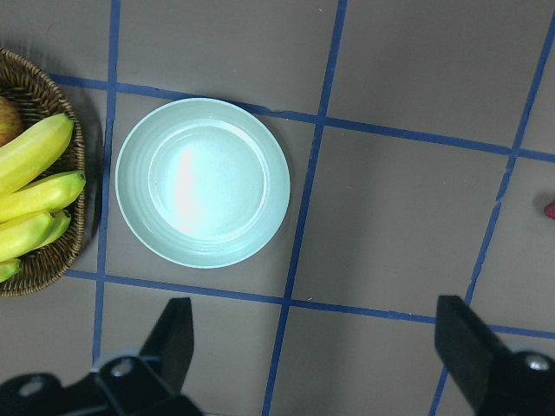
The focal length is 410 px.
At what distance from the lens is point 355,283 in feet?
1.718

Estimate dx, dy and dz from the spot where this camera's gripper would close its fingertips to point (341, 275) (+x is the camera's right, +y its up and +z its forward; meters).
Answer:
(0.061, -0.049, 0.361)

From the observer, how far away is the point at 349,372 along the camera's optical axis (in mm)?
559

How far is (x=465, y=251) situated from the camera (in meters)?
0.517

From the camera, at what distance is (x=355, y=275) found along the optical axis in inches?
20.49

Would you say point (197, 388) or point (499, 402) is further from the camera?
point (197, 388)

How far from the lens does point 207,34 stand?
44.0cm

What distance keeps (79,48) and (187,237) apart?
240 mm

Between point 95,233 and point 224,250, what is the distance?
0.520 feet

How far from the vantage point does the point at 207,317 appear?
20.83 inches

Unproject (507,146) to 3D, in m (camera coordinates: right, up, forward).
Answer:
(0.267, 0.072, 0.484)

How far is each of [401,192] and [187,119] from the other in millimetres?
266

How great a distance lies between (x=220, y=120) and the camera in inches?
17.84

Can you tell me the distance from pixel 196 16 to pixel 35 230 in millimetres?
280

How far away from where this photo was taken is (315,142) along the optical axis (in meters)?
0.474

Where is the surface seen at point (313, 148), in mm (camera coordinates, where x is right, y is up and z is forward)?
(34, 68, 476)

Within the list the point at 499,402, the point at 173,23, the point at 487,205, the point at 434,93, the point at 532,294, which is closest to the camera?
the point at 499,402

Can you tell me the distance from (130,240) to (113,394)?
43.5cm

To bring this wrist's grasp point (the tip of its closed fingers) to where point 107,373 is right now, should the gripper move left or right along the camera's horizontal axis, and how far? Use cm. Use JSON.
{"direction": "left", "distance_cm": 5.4}

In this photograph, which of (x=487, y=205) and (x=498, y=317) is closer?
(x=487, y=205)

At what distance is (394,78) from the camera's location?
459 mm

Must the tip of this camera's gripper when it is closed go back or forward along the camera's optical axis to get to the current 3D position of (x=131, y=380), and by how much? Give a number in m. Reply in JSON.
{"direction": "back", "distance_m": 0.065}

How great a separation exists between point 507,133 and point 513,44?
0.099m

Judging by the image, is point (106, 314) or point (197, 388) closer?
point (106, 314)

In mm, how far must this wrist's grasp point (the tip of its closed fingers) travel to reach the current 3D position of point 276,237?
345

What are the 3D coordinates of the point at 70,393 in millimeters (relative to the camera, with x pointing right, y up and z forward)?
(-52, -45, 98)

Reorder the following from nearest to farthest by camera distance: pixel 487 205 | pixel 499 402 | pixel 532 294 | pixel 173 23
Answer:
pixel 499 402 → pixel 173 23 → pixel 487 205 → pixel 532 294
